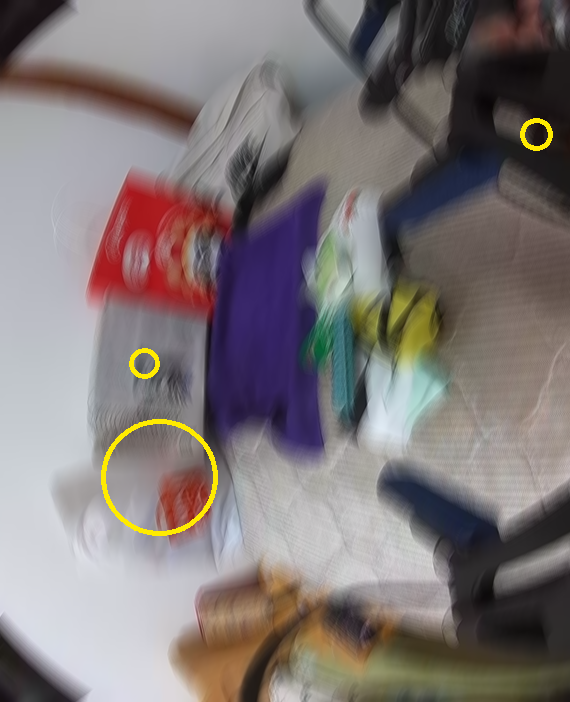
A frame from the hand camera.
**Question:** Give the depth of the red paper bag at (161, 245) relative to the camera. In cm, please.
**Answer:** Roughly 46.7 cm

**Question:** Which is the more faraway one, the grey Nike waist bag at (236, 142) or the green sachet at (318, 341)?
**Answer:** The grey Nike waist bag

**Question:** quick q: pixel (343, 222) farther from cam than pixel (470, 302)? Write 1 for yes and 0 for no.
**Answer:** 1

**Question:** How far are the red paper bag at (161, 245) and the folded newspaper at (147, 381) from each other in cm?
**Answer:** Roughly 24.6 cm

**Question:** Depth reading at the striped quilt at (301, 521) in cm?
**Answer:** Roughly 35.3 cm

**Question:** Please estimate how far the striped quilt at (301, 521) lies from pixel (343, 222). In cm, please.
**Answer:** Roughly 42.5 cm

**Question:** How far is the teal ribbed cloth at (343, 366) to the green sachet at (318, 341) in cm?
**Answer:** Roughly 7.8 cm

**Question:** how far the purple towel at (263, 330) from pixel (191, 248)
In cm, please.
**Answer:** Roughly 22.2 cm

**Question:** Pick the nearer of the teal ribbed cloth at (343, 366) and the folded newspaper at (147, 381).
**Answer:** The teal ribbed cloth

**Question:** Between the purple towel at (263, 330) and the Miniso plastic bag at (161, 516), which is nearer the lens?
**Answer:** The Miniso plastic bag

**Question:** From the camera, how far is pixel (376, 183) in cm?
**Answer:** Roughly 33.9 cm

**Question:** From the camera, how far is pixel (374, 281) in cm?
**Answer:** Roughly 29.1 cm

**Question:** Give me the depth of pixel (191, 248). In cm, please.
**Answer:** Roughly 50.3 cm

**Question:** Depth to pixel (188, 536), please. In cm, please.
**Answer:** Roughly 35.6 cm

